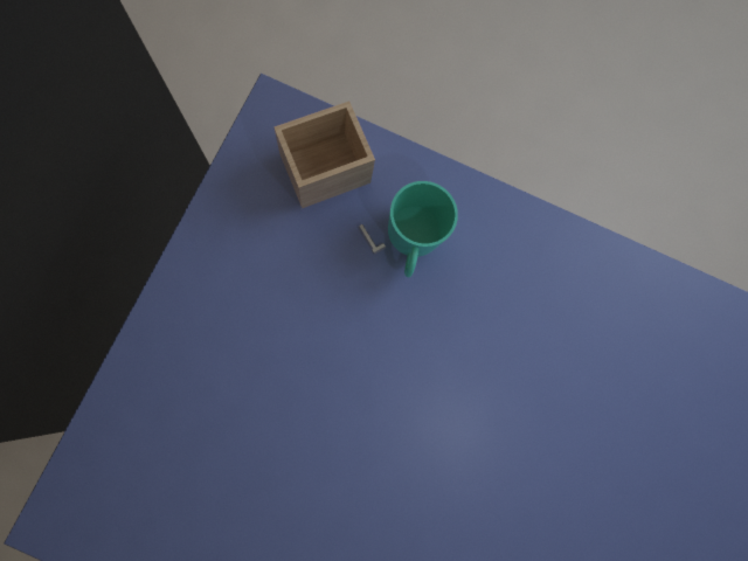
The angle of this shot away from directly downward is 12°.
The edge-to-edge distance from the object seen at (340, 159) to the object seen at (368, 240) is 2.2 inches.
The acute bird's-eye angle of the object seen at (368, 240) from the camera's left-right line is 59°.
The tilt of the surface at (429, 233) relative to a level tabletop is 0°.
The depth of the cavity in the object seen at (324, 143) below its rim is 3.2 inches.
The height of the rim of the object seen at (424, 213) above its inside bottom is 3.2 inches.
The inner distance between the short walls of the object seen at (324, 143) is 3.8 inches.
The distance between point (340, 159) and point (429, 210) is 6.1 inches.
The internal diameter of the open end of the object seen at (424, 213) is 3.4 inches.
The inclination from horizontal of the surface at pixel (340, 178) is 89°.
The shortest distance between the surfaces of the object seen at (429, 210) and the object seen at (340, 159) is 2.1 inches.
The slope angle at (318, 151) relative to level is 1°.
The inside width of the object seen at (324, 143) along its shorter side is 3.1 inches.
